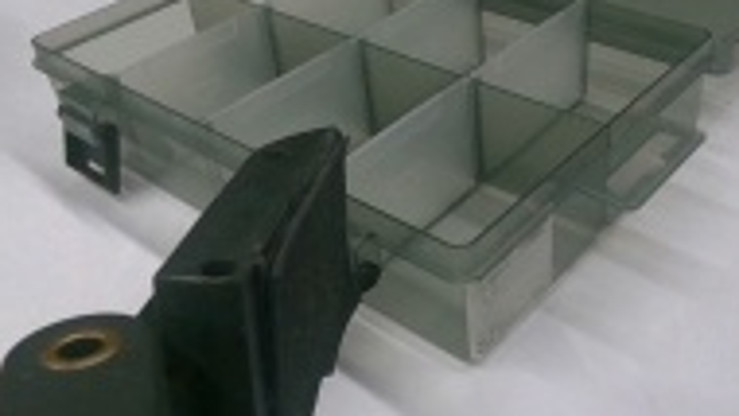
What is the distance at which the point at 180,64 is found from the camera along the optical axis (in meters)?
0.296

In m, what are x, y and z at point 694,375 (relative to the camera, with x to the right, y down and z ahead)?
(0.082, 0.043, 0.206)

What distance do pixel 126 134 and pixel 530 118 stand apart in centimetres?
13.1

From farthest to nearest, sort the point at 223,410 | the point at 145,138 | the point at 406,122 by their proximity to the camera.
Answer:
the point at 145,138 → the point at 406,122 → the point at 223,410

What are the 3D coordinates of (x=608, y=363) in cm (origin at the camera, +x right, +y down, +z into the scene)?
(6.2, 4.0, 21.3)

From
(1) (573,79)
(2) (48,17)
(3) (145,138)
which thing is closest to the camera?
(3) (145,138)

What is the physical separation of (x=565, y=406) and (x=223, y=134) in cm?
11.9

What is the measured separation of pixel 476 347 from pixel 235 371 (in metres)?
0.146

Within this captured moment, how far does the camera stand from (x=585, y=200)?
0.221 m

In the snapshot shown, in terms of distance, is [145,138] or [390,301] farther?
[145,138]

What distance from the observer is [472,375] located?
8.55 inches

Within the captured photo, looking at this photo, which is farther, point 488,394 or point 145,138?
point 145,138

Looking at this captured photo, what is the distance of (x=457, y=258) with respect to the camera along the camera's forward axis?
0.194m

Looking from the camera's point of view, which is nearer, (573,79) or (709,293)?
(709,293)

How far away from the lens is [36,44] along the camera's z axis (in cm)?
30.3

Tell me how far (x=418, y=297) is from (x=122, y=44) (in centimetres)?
17.4

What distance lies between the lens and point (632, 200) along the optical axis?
0.210m

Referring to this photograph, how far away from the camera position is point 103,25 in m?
0.323

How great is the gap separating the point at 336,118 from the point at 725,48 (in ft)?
0.432

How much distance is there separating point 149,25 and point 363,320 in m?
0.162

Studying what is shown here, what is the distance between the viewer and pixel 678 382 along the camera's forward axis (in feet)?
0.674

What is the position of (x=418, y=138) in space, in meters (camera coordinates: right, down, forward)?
(0.015, -0.020, 0.243)

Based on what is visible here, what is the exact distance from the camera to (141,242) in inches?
11.01
